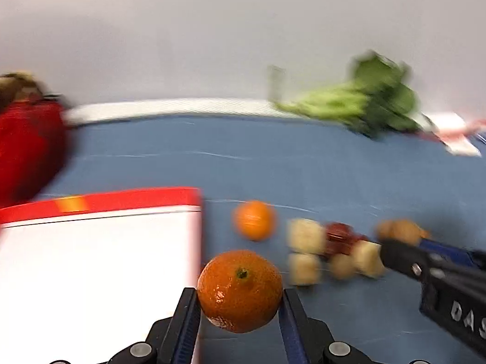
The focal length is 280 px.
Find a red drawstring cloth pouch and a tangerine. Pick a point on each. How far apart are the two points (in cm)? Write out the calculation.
Red drawstring cloth pouch: pixel (21, 146), depth ≈ 26.4 cm
Tangerine: pixel (239, 287), depth ≈ 10.1 cm
Gap across the image ≈ 29.0 cm
Depth gap = 26.4 − 10.1 = 16.3 cm
Distance = √(gap across the image² + depth gap²) = √(29.0² + 16.3²) = 33.3 cm
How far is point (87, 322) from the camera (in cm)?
19.2
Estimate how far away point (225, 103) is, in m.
0.401
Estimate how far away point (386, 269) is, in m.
0.226
